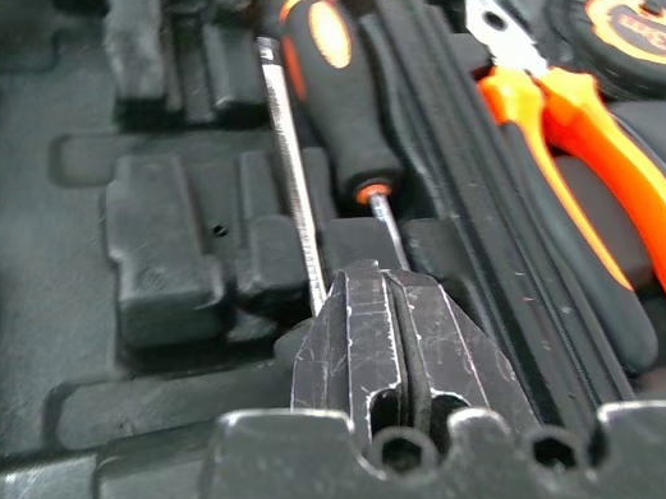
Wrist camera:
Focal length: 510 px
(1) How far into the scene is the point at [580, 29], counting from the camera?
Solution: Approximately 18.2 centimeters.
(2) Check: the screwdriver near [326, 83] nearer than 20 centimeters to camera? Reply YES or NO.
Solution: YES.
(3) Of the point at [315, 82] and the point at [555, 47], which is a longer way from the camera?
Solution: The point at [555, 47].
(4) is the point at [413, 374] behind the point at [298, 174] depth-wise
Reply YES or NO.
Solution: NO.
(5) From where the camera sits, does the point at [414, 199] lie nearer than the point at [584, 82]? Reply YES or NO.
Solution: YES.
